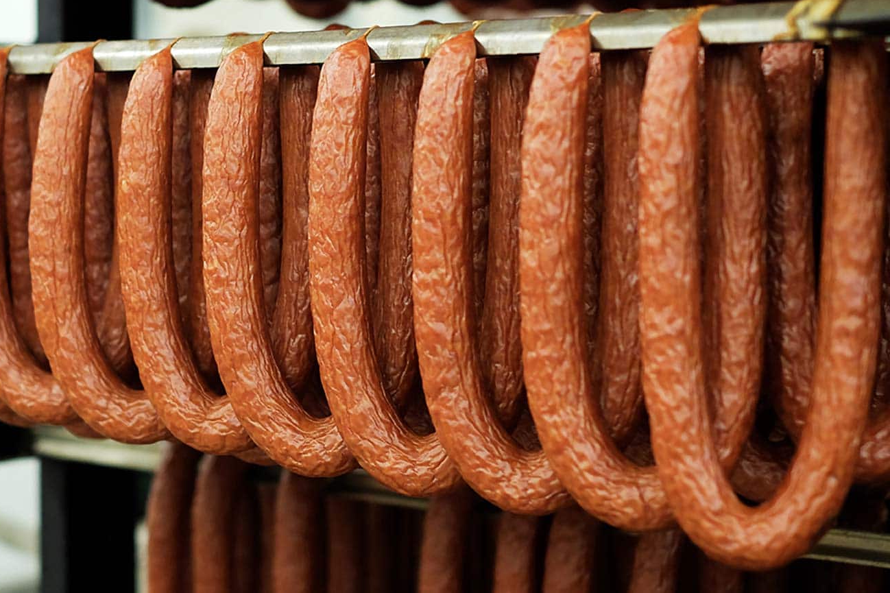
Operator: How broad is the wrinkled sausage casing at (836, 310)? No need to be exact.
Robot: The wrinkled sausage casing at (836, 310): about 121 millimeters.
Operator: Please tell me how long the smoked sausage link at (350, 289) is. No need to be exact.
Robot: around 253 millimeters
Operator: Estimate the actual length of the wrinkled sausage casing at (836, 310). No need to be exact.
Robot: Best guess, 281 millimeters.
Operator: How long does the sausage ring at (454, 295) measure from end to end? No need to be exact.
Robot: 259 millimeters.
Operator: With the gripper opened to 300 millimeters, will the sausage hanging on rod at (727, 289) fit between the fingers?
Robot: yes
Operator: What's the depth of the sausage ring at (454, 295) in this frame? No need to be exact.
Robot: Estimated at 927 millimeters.
